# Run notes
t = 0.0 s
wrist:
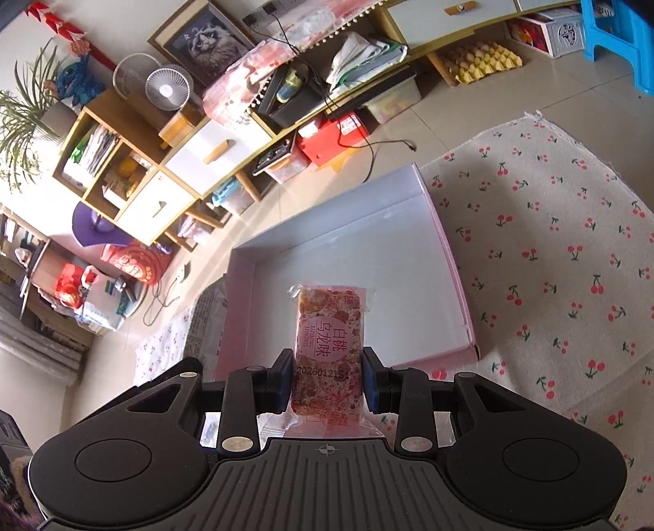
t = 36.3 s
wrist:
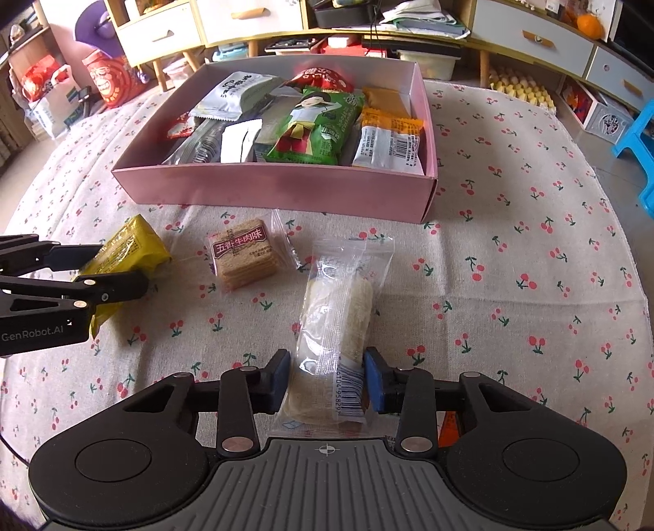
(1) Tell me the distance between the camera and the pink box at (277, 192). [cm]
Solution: 19.8 cm
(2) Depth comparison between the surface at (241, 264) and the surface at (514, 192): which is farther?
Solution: the surface at (514, 192)
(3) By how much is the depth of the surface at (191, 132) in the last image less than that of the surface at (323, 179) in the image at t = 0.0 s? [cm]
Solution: 76.8 cm
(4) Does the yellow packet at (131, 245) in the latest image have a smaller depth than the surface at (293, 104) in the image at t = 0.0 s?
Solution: yes
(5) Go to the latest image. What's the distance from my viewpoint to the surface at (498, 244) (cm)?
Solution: 19.3 cm
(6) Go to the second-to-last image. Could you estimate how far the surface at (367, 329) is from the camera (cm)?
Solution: 27.3 cm
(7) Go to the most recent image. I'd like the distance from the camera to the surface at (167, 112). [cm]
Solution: 23.8 cm
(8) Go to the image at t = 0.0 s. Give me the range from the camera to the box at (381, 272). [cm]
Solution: 29.3 cm
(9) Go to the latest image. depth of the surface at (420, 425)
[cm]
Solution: 6.3 cm
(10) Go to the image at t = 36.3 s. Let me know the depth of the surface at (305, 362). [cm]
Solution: 12.7 cm
